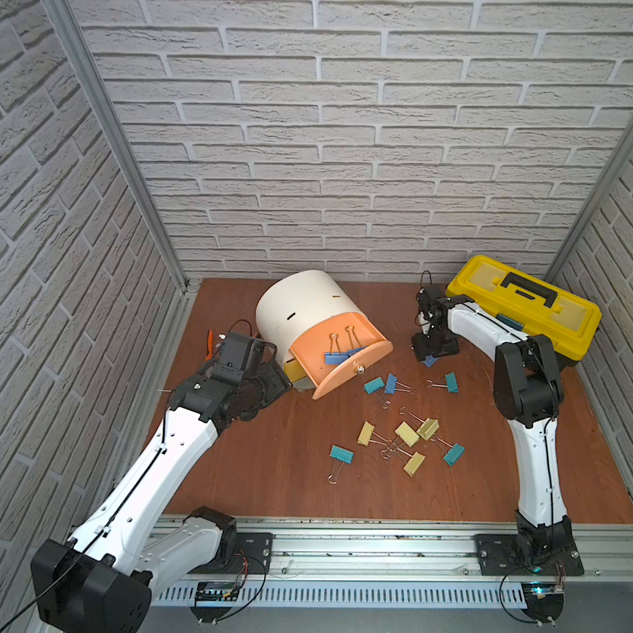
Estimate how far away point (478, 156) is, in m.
0.949
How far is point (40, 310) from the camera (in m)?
0.683
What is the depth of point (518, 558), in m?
0.731
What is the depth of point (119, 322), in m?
0.934
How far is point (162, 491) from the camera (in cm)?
44.5
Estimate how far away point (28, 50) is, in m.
0.654
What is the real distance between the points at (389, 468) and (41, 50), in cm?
106.3
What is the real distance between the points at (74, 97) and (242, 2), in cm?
38.9
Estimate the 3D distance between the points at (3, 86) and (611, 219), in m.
1.275
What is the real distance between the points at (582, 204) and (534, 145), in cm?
24.4
